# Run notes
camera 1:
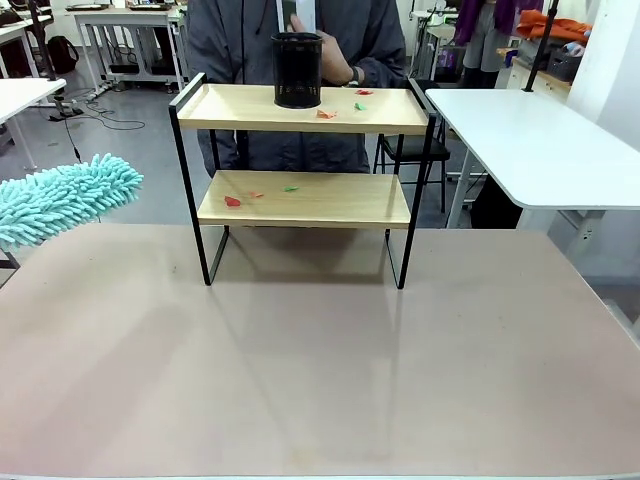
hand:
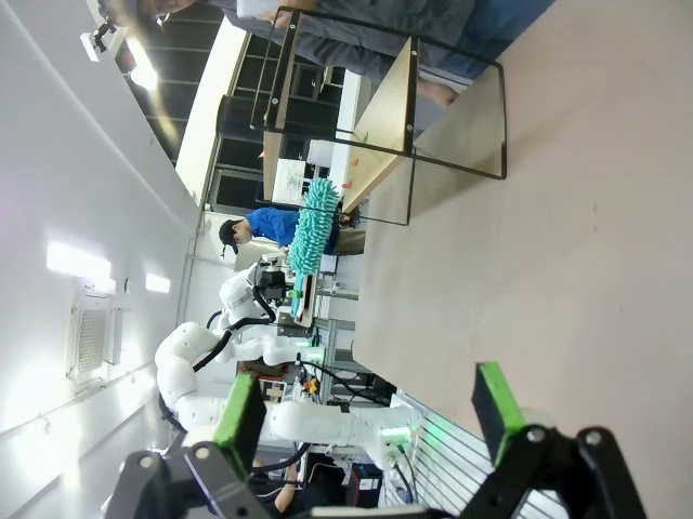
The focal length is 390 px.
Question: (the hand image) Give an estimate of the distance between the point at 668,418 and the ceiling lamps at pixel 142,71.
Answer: 6.27 m.

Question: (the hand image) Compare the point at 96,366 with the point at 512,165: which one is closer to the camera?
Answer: The point at 512,165.

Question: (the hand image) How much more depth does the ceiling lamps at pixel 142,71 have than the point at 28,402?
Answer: 2.93 m.

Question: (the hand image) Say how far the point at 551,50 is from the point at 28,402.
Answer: 2.85 m.

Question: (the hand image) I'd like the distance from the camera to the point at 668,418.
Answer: 0.22 m.

